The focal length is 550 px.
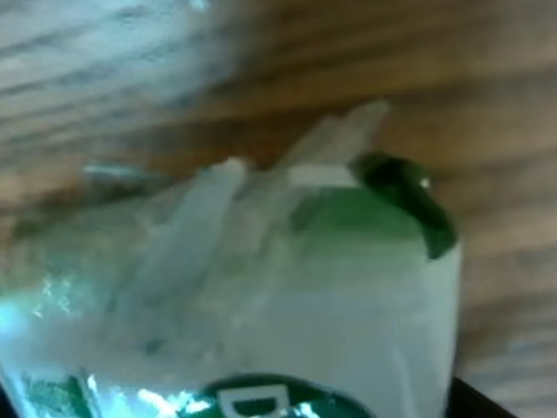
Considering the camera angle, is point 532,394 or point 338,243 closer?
point 338,243

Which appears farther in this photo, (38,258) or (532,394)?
(532,394)

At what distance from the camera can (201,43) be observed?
2.86 inches

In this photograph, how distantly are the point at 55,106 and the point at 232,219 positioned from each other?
3.3cm

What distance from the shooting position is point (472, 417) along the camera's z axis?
0.079m

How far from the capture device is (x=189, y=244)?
0.062 m

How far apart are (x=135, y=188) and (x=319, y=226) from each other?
0.110 feet

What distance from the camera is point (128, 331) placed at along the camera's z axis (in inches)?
2.44

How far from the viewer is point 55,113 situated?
0.076 m

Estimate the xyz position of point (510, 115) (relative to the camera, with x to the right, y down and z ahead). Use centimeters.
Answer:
(3.2, -1.3, 8.0)

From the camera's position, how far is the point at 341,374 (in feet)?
0.211

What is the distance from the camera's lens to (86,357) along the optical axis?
6.3 cm

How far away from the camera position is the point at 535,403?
4.22 inches

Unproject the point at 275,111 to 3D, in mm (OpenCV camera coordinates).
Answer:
(-1, -14, 78)

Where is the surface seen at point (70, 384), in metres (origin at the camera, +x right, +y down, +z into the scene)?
(-0.025, 0.021, 0.065)

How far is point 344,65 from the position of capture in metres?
0.075

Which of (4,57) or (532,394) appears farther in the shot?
(532,394)

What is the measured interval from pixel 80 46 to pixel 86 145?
0.014m

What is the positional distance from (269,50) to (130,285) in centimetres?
3.6

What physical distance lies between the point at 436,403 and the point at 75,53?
6.5 cm

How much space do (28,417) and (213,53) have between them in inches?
2.12
